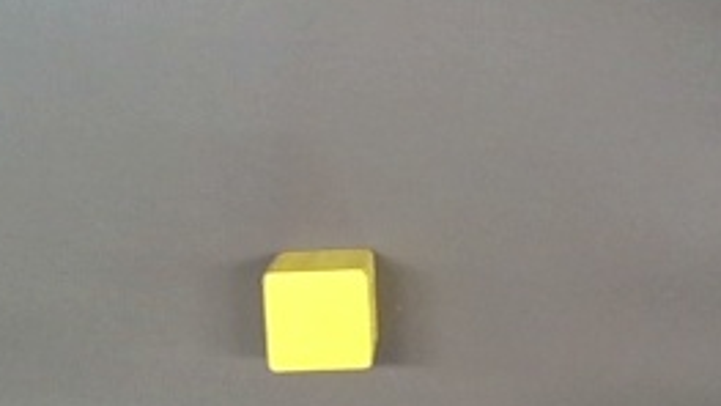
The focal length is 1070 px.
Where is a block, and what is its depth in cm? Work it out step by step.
Position in the image: (319, 311)
Edge pixels: (264, 311), (376, 311)
Size in pixels = 376 - 264 = 112 px
Real size ~ 5.3 cm
Depth = focal length * real size / size in pixels = 1070 * 5.3 / 112 = 50.6 cm
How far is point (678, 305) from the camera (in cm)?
55.5
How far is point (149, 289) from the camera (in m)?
0.554
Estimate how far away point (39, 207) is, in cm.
54.7
